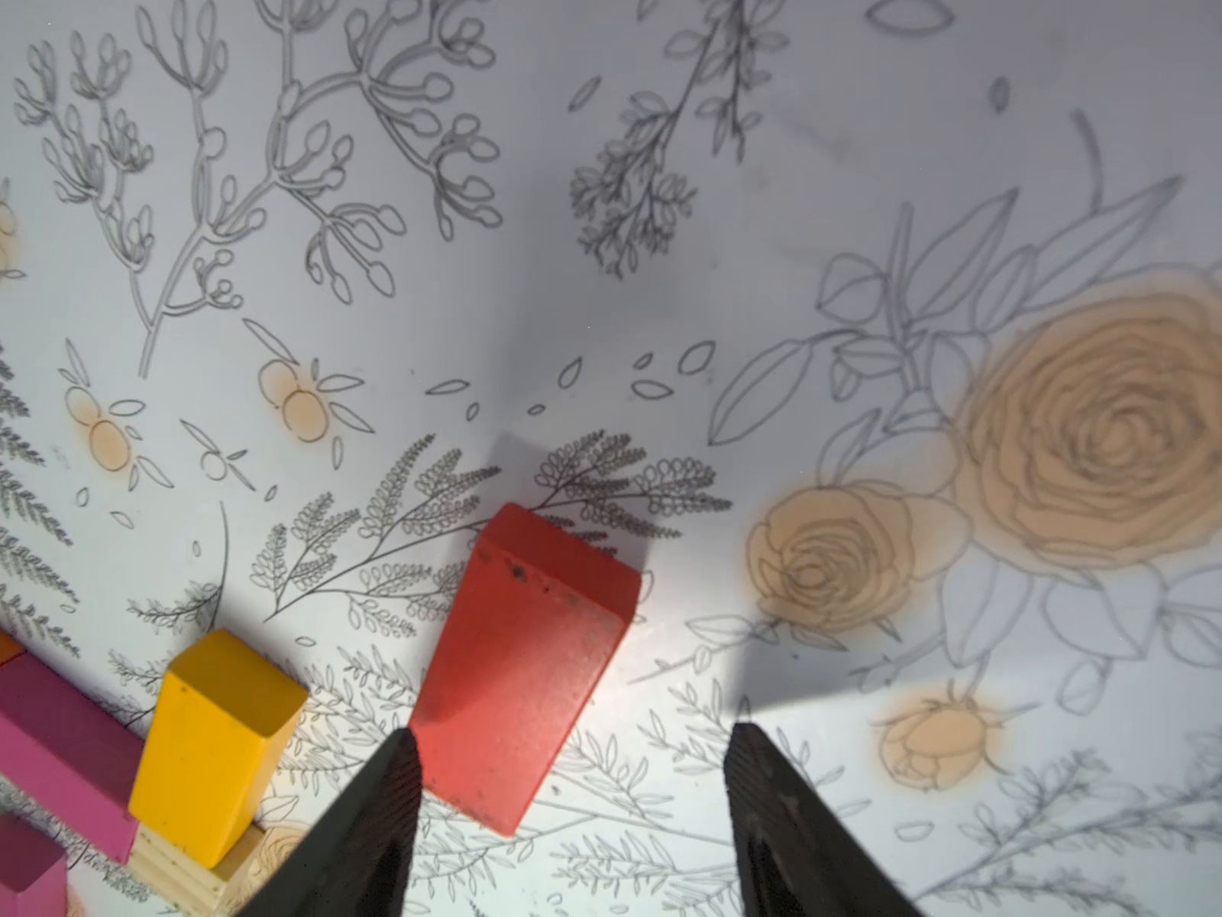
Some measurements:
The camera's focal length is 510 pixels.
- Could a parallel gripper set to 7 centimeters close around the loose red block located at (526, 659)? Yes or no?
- Yes
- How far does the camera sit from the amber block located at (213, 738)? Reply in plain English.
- The amber block located at (213, 738) sits 12.1 centimeters from the camera.
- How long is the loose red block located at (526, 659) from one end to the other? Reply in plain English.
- The physical length of the loose red block located at (526, 659) comes to roughly 5.9 centimeters.
